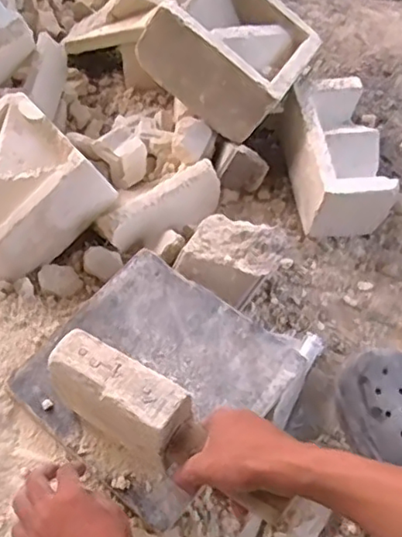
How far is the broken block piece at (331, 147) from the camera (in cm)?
82.3
